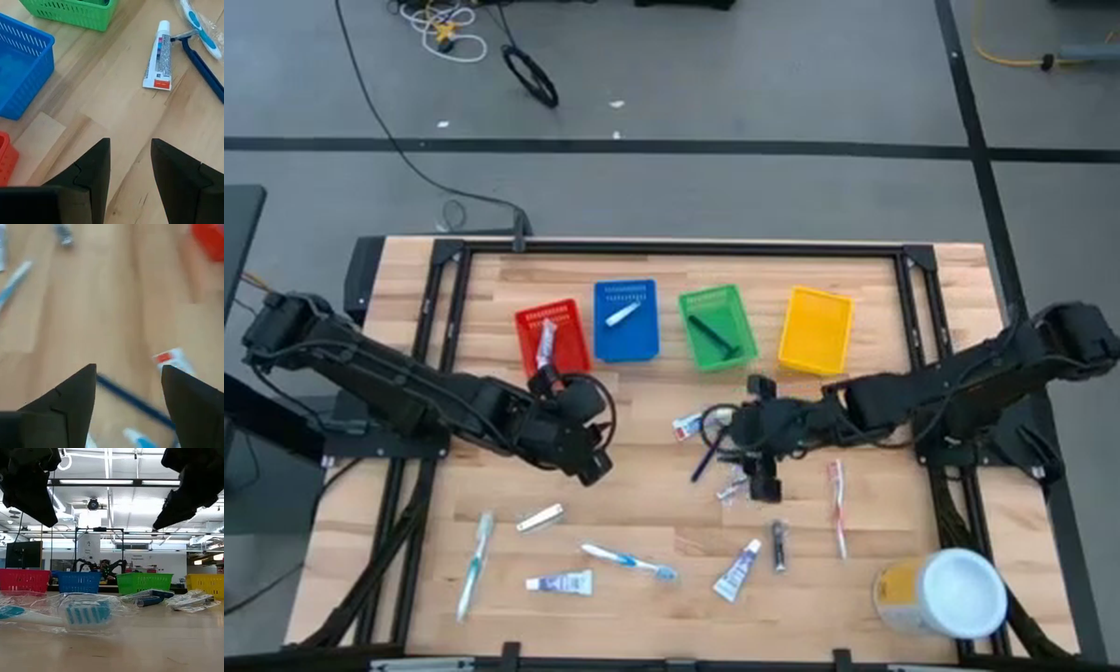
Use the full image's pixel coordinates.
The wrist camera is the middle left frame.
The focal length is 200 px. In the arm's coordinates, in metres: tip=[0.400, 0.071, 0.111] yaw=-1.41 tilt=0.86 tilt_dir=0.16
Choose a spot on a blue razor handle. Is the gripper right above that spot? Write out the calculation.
Blue razor handle: pixel (133, 401)
Going straight down, the gripper lands at: (124, 410)
Offset right in the image ~ 0.011 m
Offset up in the image ~ 0.009 m
Image right, in the arm's axes = (cos(yaw), sin(yaw)) = (cos(-1.41), sin(-1.41)) = (0.160, -0.987)
Image up, in the arm's axes = (-sin(yaw), cos(yaw)) = (0.987, 0.160)
Move = offset right * image right + offset up * image up = 0.011 * (0.160, -0.987) + 0.009 * (0.987, 0.160) = (0.011, -0.009) m
Goal = tip + move = (0.400, 0.071) + (0.011, -0.009) = (0.411, 0.062) m
Distance to move = sqrt(0.011**2 + (-0.009)**2) = 0.014 m
Lined up (within 0.02 m)? 0.014 < 0.02, so yes
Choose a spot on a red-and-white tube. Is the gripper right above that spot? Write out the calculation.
Red-and-white tube: pixel (171, 358)
Going straight down, the gripper lands at: (124, 410)
Offset right in the image ~ 0.057 m
Offset up in the image ~ 0.059 m
Image right, in the arm's axes = (cos(yaw), sin(yaw)) = (cos(-1.41), sin(-1.41)) = (0.160, -0.987)
Image up, in the arm's axes = (-sin(yaw), cos(yaw)) = (0.987, 0.160)
Move = offset right * image right + offset up * image up = 0.057 * (0.160, -0.987) + 0.059 * (0.987, 0.160) = (0.067, -0.047) m
Goal = tip + move = (0.400, 0.071) + (0.067, -0.047) = (0.467, 0.024) m
Distance to move = sqrt(0.067**2 + (-0.047)**2) = 0.082 m
Lined up (within 0.02 m)? 0.082 >= 0.02, so no
